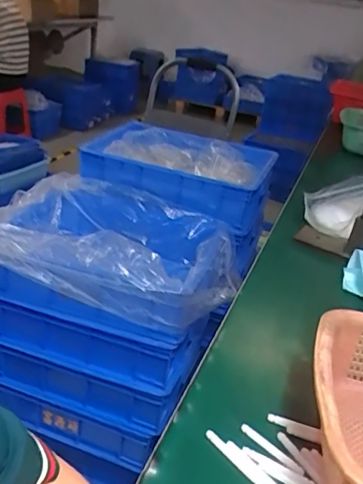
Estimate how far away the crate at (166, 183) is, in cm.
111.6
